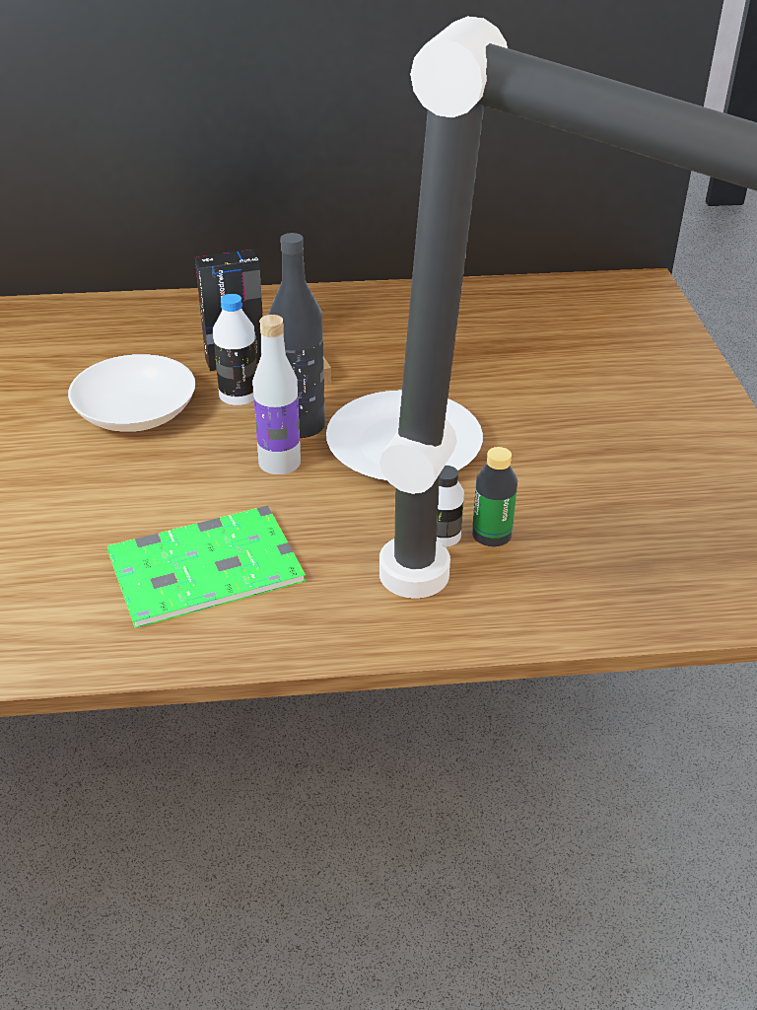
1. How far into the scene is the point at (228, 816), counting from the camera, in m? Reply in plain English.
About 2.04 meters from the camera.
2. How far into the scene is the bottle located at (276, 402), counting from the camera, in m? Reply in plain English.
About 1.52 meters from the camera.
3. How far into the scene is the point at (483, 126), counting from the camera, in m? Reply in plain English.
About 1.89 meters from the camera.
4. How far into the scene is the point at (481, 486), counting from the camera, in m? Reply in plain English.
About 1.44 meters from the camera.
